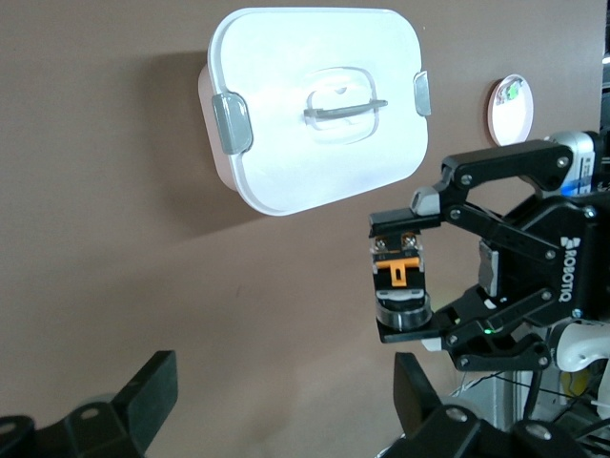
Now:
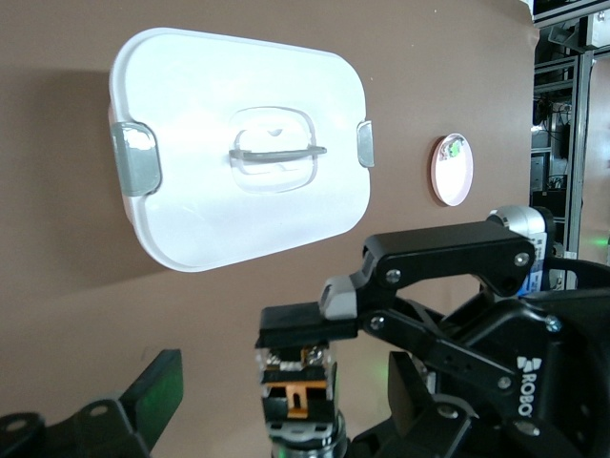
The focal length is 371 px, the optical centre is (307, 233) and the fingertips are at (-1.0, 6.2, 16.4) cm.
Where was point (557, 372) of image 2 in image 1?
[593, 247]
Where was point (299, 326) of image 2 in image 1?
[399, 220]
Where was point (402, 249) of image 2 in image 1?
[472, 160]
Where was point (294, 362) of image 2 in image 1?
[396, 246]
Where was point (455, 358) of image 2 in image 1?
[512, 236]
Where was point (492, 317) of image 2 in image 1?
[541, 209]
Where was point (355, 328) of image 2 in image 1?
[439, 220]
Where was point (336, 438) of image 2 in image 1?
[424, 305]
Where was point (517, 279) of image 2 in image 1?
[559, 177]
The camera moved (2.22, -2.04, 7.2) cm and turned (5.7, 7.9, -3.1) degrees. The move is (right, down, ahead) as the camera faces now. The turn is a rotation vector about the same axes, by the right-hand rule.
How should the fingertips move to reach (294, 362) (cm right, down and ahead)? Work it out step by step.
Match in image 1: (396, 246)
Lens distortion: small
Corrected for the turn = (396, 246) rotated by (-5.7, -7.9, 3.1) degrees = (342, 286)
Shift in y = 286 - 362 = -76 px
Pixels from centre = 286 - 233 = 53 px
Depth = (focal length * move down - pixels from centre * move ahead) / shift = (371 * (-2.04) - 53 * 7.2) / (-76) = (-756.84 - 381.6) / (-76) = -1138.44 / (-76) = 15.0 cm
Right of the camera = (x - centre x) * depth / focal length = (294 - 307) * 15.0 / 371 = -0.5 cm
Down from the camera = (y - centre y) * depth / focal length = (362 - 233) * 15.0 / 371 = 5.2 cm
From the fingertips = (right, down, depth) - fingertips = (-0.5, 5.2, 15.0) - (-1.0, 6.2, 16.4) = (0.5, -1.0, -1.4) cm
Between the fingers? maybe
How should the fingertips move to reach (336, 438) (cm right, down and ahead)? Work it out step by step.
Match in image 1: (424, 305)
Lens distortion: small
Corrected for the turn = (424, 305) rotated by (-5.7, -7.9, 3.1) degrees = (367, 346)
Shift in y = 346 - 438 = -92 px
Pixels from centre = 346 - 233 = 113 px
Depth = (focal length * move down - pixels from centre * move ahead) / shift = (371 * (-2.04) - 113 * 7.2) / (-92) = (-756.84 - 813.6) / (-92) = -1570.44 / (-92) = 17.1 cm
Right of the camera ≈ 1.3 cm
Down from the camera ≈ 9.6 cm
From the fingertips = (right, down, depth) - fingertips = (1.3, 9.6, 17.1) - (-1.0, 6.2, 16.4) = (2.3, 3.4, 0.7) cm
Between the fingers? no
